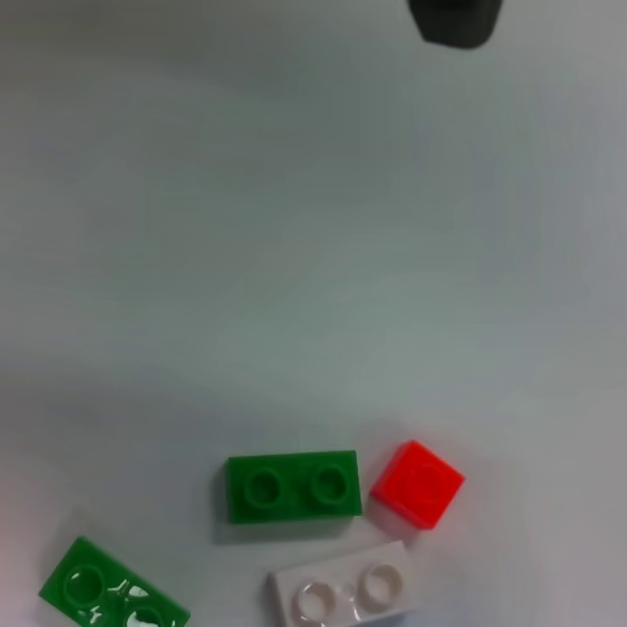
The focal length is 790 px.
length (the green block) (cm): 3
